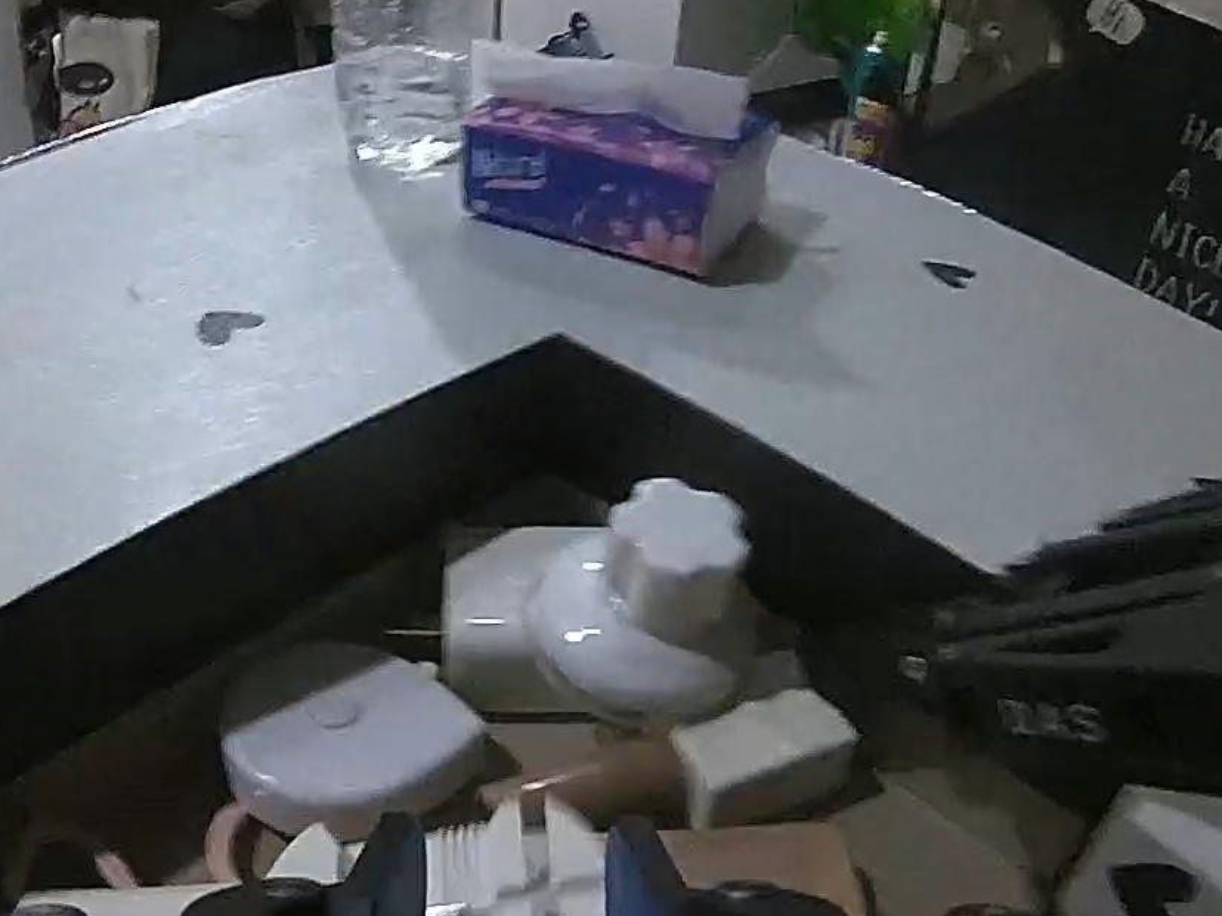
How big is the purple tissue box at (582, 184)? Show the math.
True span: about 13.3 cm
Edges: (462, 176), (763, 198)
Span in the image = sqrt((763 - 462)^2 + (198 - 176)^2) = 302 px
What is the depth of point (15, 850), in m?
0.209
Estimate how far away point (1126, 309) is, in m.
0.469
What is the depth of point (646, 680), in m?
0.234
